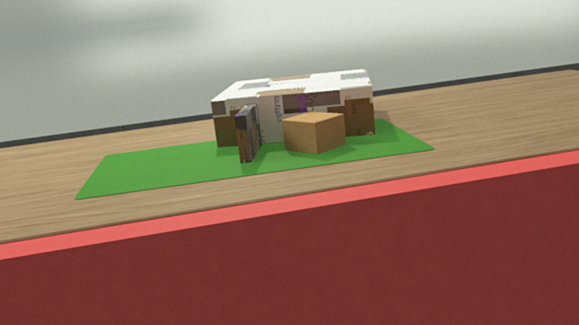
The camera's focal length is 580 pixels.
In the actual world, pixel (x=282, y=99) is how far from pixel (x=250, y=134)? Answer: 4.1 inches
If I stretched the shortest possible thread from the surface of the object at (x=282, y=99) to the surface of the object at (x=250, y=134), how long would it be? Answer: 0.3 inches
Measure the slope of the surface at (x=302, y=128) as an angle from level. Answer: 90°
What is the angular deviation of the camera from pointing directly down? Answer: 75°
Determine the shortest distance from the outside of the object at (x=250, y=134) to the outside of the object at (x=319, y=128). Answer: 1.5 inches
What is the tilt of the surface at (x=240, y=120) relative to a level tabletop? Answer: 89°
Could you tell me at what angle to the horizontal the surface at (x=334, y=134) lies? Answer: 90°
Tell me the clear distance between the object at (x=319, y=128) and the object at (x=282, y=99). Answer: 0.2 inches
